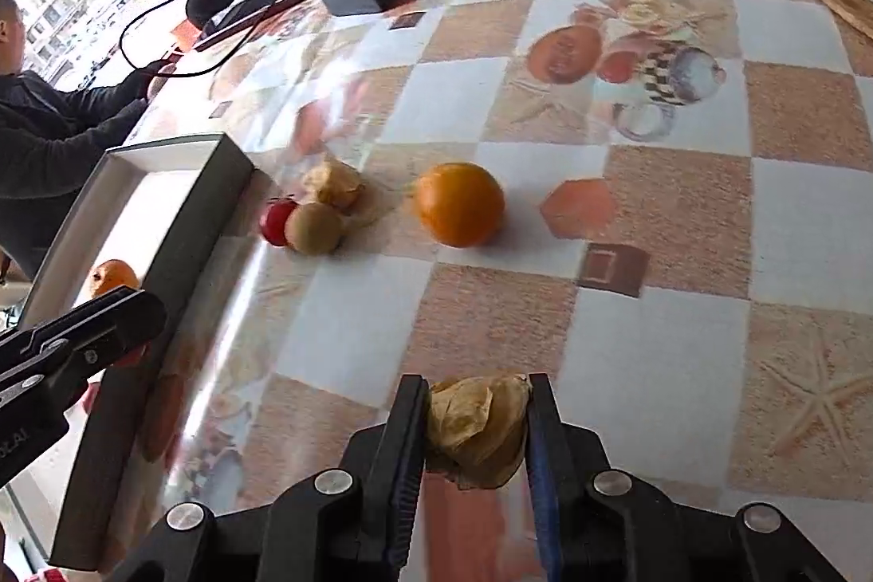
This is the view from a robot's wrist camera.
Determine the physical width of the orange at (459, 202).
Best guess: 0.036 m.

